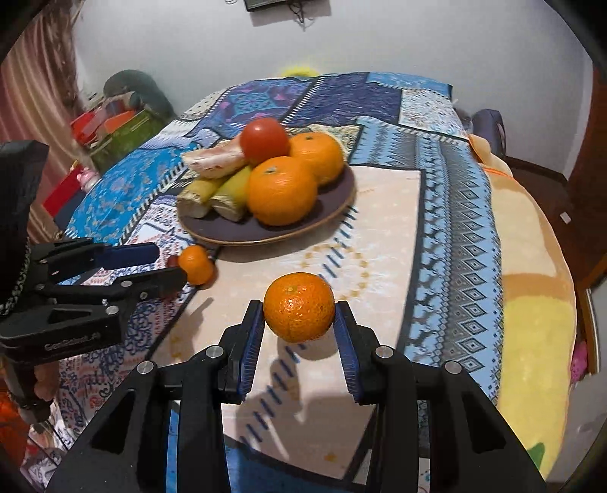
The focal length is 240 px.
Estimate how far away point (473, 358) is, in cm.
11.4
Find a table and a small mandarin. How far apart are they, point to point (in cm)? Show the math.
Table: at (383, 212), depth ~ 20.6 cm
Small mandarin: at (299, 306), depth ~ 10.5 cm
Difference across the image ~ 10.1 cm
Depth difference = 20.6 - 10.5 = 10.1 cm
Distance = sqrt(difference across the image**2 + depth difference**2) = sqrt(10.1**2 + 10.1**2) = 14.3 cm
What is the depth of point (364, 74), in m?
0.415
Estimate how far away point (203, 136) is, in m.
0.354
